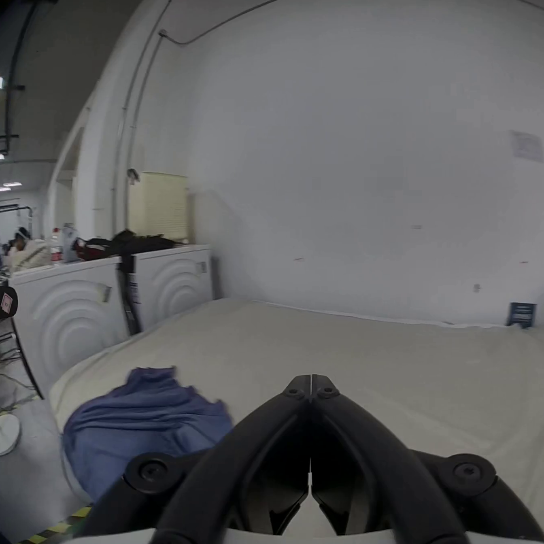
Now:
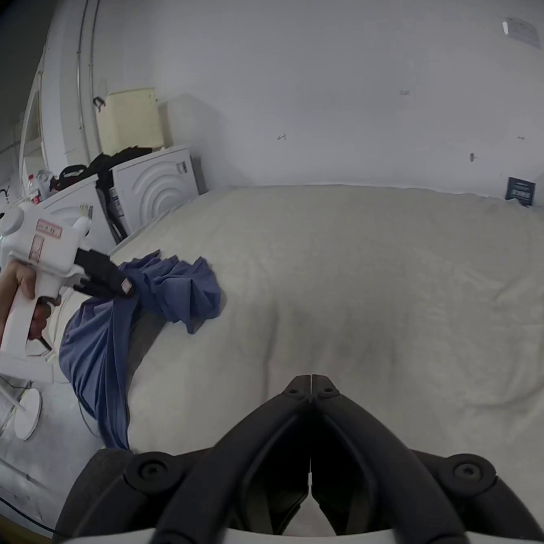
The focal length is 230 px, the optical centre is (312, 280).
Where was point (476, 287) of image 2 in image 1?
[465, 450]
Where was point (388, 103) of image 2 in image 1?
[402, 237]
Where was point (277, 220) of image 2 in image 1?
[290, 362]
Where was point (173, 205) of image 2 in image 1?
[186, 303]
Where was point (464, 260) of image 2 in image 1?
[458, 421]
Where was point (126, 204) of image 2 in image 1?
[143, 293]
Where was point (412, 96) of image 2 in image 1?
[425, 230]
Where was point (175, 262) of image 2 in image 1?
[191, 393]
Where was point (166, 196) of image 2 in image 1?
[181, 293]
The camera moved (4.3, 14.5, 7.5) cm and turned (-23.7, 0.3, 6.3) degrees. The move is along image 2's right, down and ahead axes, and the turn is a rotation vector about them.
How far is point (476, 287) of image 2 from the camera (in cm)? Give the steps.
Match in image 1: (465, 450)
Lens distortion: too large to triangulate
Depth: about 34.8 cm
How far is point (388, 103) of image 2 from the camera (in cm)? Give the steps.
Match in image 1: (402, 237)
Lens distortion: too large to triangulate
Depth: about 82.7 cm
